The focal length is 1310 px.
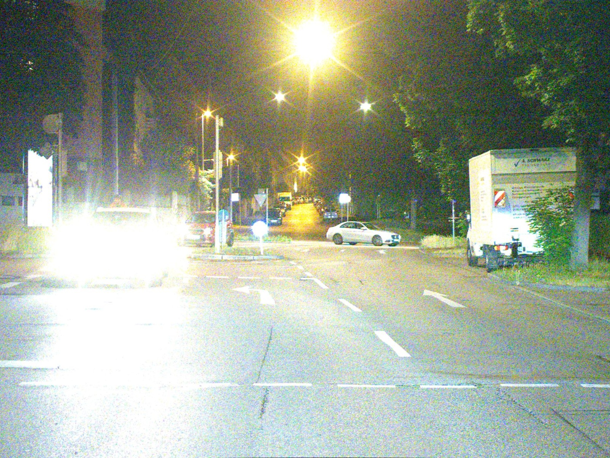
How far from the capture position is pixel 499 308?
21255 mm

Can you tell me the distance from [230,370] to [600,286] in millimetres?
13850

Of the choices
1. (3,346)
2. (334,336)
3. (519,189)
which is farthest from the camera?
(519,189)

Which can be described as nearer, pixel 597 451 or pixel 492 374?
pixel 597 451

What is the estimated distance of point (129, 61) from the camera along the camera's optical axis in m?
69.1

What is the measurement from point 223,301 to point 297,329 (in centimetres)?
501

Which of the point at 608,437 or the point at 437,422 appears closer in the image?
the point at 608,437

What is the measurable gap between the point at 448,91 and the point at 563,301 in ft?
69.3

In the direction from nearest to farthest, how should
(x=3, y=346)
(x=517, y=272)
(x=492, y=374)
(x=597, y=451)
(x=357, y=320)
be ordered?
(x=597, y=451), (x=492, y=374), (x=3, y=346), (x=357, y=320), (x=517, y=272)

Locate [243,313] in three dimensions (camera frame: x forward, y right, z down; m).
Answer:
(19.21, -0.91, 1.23)

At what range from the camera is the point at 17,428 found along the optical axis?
30.0ft

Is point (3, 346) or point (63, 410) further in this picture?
point (3, 346)

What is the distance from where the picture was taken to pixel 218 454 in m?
8.29

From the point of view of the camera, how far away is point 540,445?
8753 mm

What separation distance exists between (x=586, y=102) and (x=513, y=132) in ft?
48.6

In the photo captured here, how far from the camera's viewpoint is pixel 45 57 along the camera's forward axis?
49.6 m

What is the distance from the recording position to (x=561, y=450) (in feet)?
27.7

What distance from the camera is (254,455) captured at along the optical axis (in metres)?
8.25

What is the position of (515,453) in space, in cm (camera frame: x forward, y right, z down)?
(834, 134, 142)

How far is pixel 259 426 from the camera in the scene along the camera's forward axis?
9.32 m

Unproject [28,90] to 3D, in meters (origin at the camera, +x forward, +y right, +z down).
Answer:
(48.78, -10.30, -5.11)

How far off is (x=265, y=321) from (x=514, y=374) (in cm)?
601

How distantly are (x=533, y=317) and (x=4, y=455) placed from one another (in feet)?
40.8
